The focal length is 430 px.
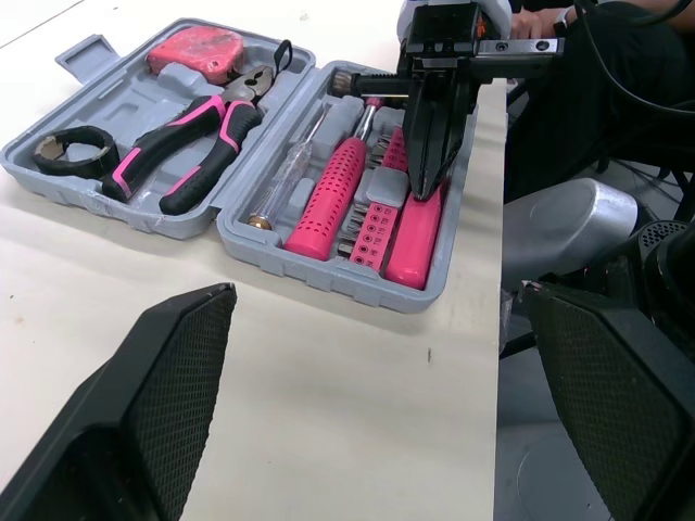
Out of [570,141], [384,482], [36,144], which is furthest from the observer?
[570,141]

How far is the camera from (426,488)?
171 mm

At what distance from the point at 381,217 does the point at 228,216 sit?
81 mm

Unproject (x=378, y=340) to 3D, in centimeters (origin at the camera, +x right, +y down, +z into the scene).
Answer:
(1.5, 3.7, 20.7)

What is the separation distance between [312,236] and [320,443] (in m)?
0.098

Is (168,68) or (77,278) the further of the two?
(168,68)

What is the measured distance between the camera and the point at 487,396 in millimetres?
197

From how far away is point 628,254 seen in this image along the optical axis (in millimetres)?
291

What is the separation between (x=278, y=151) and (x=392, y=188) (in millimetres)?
74

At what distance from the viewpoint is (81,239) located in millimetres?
224

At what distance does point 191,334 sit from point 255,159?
192mm

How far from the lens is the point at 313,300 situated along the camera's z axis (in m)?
0.216

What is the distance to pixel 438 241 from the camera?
0.744 ft

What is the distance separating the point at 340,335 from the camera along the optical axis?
0.206 metres

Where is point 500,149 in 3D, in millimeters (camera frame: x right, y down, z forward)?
(117, -87, 321)

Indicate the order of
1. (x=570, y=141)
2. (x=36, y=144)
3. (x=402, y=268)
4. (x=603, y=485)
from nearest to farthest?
(x=603, y=485) → (x=402, y=268) → (x=36, y=144) → (x=570, y=141)

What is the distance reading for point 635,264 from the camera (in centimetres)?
28.0

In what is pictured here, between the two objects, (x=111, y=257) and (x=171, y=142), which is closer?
(x=111, y=257)

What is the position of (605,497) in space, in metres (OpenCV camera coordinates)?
(0.044, 0.040, 0.072)

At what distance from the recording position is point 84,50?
27.5 cm

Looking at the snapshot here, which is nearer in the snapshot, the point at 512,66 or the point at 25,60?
the point at 512,66

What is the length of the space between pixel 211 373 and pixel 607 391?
2.88 inches

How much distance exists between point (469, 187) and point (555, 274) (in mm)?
163
